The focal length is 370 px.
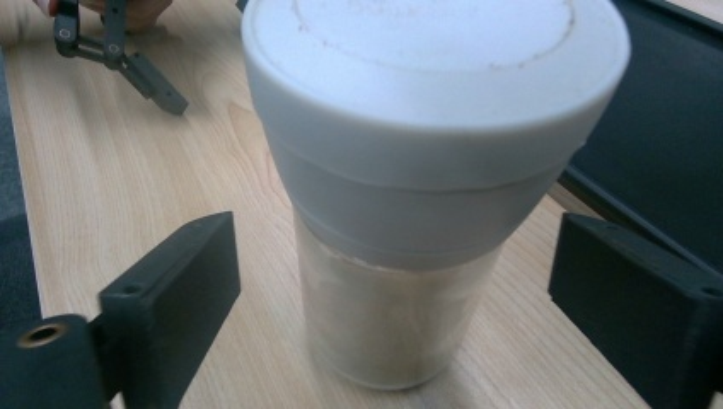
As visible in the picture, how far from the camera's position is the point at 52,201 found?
15.0 centimetres

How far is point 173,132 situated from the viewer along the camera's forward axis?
0.174 meters

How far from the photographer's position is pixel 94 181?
0.515 ft

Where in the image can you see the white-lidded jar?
(427, 128)

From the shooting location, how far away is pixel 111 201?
151mm

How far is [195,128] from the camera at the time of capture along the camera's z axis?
176mm

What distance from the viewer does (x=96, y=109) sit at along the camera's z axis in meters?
0.184

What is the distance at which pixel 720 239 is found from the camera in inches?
5.13

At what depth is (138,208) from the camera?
14.9 centimetres
